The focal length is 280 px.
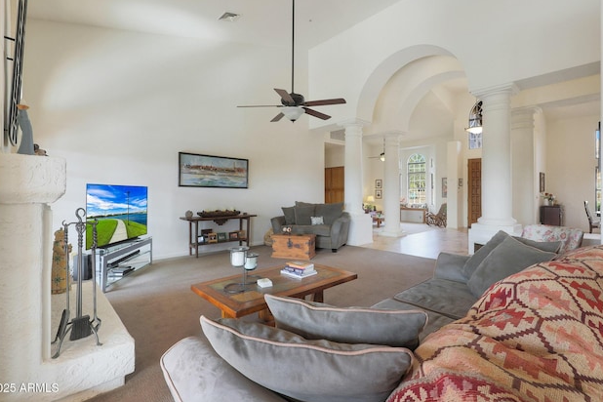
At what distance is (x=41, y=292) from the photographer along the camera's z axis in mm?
1366

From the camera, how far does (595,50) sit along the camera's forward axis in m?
3.09

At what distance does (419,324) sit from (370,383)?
253 millimetres

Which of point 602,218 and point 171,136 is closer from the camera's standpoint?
point 602,218

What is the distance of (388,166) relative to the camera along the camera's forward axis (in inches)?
282

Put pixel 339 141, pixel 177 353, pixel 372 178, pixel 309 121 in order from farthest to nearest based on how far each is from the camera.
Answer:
pixel 372 178 > pixel 339 141 > pixel 309 121 > pixel 177 353

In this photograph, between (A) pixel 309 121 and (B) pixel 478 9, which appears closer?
(B) pixel 478 9

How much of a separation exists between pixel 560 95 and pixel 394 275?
447 cm

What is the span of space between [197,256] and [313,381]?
4.43 meters

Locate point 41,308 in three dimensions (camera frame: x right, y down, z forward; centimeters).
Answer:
(-126, 52, 137)

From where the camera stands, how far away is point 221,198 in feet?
17.4

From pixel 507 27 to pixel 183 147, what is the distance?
496 centimetres

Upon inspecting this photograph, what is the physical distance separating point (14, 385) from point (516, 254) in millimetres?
2864

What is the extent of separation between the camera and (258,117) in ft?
18.9

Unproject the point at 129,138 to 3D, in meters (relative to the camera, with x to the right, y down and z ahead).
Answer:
(-2.60, -0.95, 4.27)

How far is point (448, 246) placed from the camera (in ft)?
18.8

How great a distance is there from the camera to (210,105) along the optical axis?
508cm

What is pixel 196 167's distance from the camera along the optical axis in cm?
494

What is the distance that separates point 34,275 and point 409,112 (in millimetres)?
7204

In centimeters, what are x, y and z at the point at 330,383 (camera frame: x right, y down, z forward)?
(7, 43, 67)

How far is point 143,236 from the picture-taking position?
4.43 m

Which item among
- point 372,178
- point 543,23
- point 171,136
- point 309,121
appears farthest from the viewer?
point 372,178
